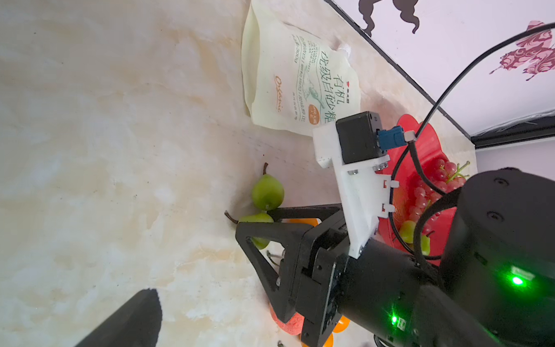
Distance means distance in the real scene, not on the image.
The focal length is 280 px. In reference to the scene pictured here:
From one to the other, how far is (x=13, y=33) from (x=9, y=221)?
0.114m

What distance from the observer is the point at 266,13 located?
29.6 centimetres

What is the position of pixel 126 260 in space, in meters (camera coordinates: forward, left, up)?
(0.211, 0.109, -0.058)

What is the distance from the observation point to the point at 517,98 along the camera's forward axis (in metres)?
0.652

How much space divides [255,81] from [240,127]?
0.046m

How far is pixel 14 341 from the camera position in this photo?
173mm

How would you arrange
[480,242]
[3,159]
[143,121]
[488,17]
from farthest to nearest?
[488,17]
[143,121]
[3,159]
[480,242]

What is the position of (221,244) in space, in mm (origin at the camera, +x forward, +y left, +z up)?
(258, 50, -59)

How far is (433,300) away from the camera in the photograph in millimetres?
89

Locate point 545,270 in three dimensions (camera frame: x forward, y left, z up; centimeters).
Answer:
(10.9, -10.6, -3.5)

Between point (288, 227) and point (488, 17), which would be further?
point (488, 17)

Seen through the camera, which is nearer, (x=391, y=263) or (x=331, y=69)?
(x=391, y=263)

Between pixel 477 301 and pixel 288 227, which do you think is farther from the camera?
pixel 288 227

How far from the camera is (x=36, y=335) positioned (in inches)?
7.05

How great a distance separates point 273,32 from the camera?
291mm

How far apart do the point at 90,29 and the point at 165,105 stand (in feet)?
0.243

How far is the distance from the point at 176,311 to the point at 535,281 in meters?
0.225

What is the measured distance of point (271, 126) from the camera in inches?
11.56

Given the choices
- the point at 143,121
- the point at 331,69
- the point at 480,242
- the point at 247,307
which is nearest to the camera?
the point at 480,242

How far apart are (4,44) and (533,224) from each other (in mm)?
311

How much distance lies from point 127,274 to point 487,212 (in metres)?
0.228

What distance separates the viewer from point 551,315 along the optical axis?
0.119 meters

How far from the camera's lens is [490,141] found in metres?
0.789
